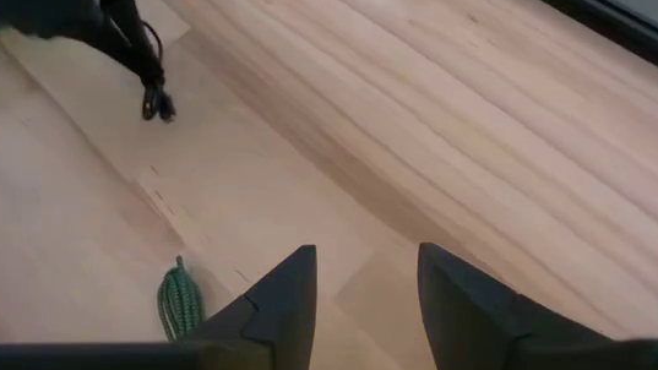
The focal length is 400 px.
3D distance between the point at <68, 129> and the point at <228, 282>:
19.6 cm.
larger camera distance the point at <22, 324> or the point at <68, 129>:
The point at <68, 129>.
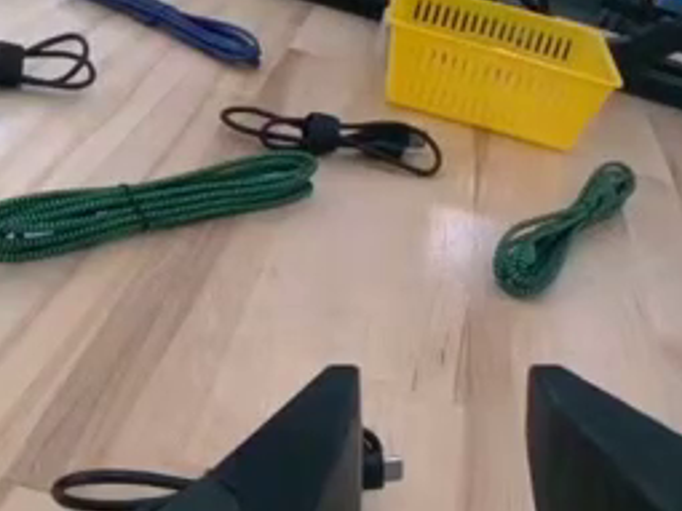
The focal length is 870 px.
3D distance between the point at <373, 330> and the point at <576, 314>:
10.9 cm.
larger camera distance the point at <373, 330> or the point at <474, 135>:
The point at <474, 135>.
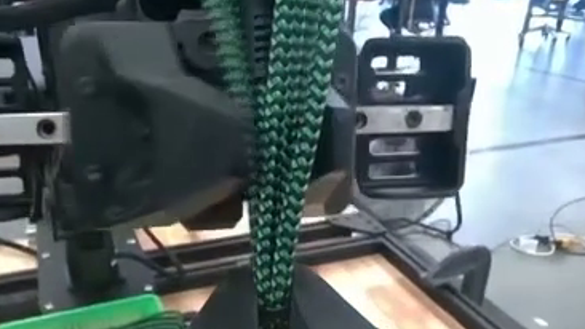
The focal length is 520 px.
3D distance between the point at <382, 134> and the point at <441, 264>:
47.5 cm.
larger camera distance the point at <485, 261> or the point at <382, 134>:
The point at <485, 261>.
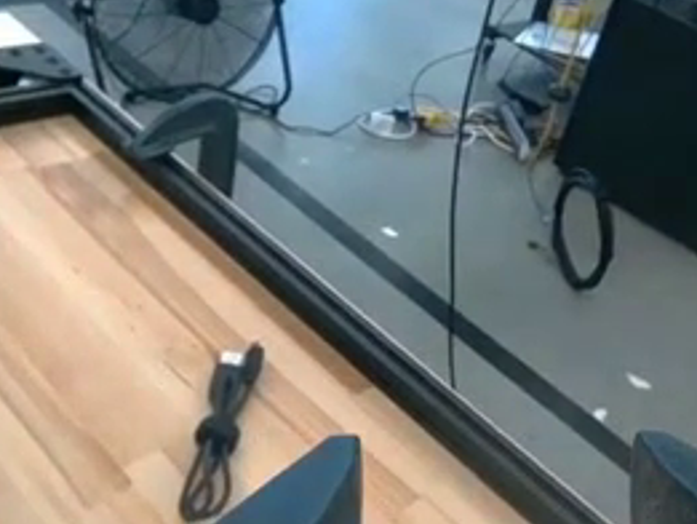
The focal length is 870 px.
3D distance between the point at <610, 485> and the point at <295, 94>:
160.6 cm.
larger camera distance the point at <572, 303> or the point at <295, 94>:
The point at <295, 94>.
